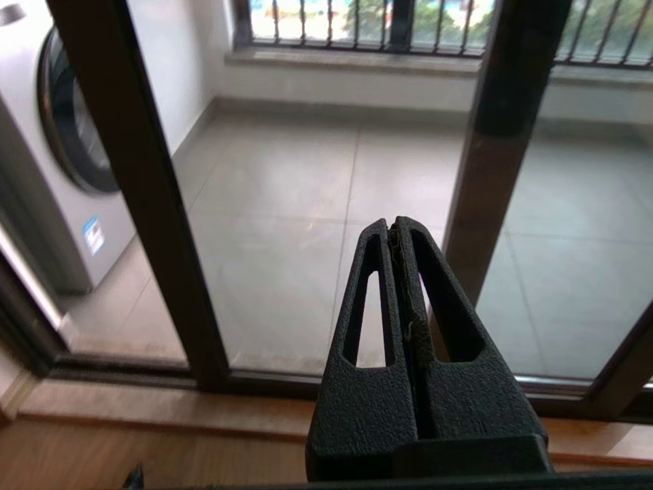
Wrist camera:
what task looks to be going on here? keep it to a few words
not clear, maybe moving a sliding glass door
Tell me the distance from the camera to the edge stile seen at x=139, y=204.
73.3 cm.
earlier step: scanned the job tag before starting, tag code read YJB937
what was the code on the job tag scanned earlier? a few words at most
YJB937
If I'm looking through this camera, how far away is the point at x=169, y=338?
127.6 cm.
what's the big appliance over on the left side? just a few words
a front-loading washing machine
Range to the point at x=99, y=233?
134.9 cm.
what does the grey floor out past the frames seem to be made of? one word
tile
